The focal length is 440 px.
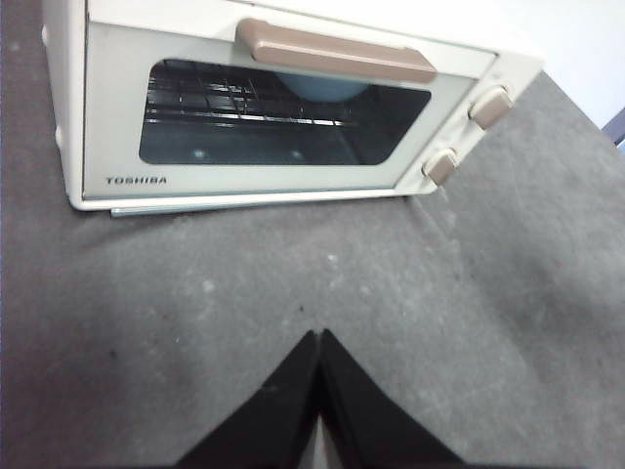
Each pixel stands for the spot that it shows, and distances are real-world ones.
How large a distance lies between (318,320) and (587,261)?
43.2 cm

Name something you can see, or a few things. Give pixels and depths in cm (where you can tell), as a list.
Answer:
- blue bowl (320, 86)
- beige handle (335, 51): 25.7 cm
- oven (273, 107)

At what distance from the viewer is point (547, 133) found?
0.820 m

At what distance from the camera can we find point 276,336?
0.351 metres

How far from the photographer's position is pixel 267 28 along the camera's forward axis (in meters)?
0.242

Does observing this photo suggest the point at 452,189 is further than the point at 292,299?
Yes

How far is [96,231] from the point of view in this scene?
0.343 m

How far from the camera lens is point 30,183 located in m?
0.345

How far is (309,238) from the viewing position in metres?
0.428

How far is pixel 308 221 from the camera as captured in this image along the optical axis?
44.2 cm

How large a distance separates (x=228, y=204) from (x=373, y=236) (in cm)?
16.3

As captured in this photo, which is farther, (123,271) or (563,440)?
(563,440)

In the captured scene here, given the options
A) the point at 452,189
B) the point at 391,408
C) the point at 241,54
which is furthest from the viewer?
the point at 452,189

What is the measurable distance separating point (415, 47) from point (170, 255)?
0.240 metres

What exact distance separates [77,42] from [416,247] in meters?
0.362

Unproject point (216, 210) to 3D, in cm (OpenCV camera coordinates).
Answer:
(-9.4, -2.2, 40.2)

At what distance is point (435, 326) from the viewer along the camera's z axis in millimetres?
425

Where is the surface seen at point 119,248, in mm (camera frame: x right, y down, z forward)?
(-154, 10, 342)
